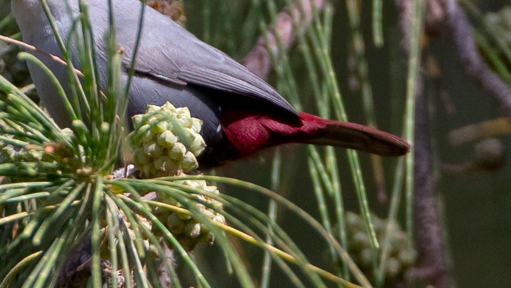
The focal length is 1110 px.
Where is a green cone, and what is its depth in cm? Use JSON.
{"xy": [165, 141], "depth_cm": 21.3}
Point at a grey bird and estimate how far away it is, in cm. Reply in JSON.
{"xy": [169, 69], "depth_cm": 28.6}
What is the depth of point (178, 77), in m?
0.29
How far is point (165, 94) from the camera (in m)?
0.29
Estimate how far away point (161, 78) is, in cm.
28.6
